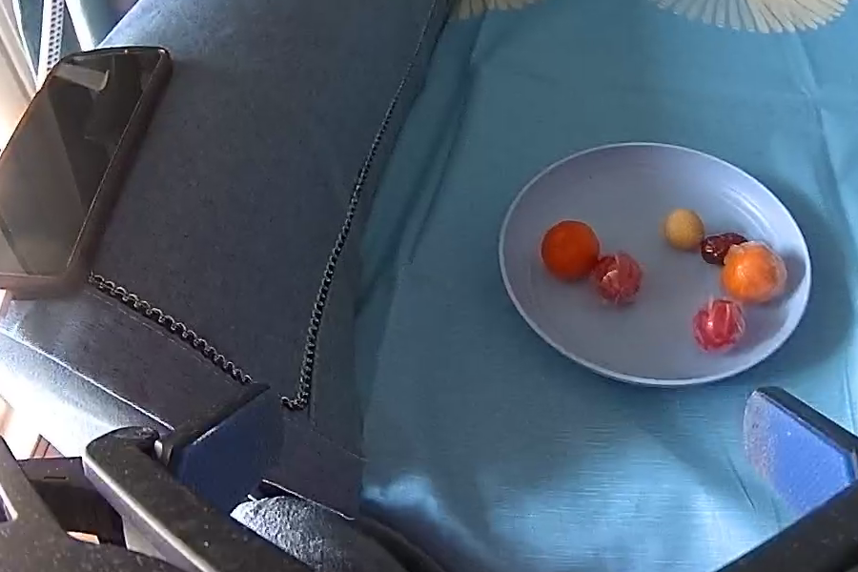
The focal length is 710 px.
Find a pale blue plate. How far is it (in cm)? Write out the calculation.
Location: (622, 188)
Edge pixels: (500, 264), (808, 264)
Span in pixels = 808 - 500 = 308 px
Physical span ≈ 19.5 cm
Distance = focal length × physical span / span in pixels = 710 × 19.5 / 308 = 45.0 cm
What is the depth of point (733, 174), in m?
0.48
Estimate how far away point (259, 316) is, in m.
0.32
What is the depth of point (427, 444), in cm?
36.2
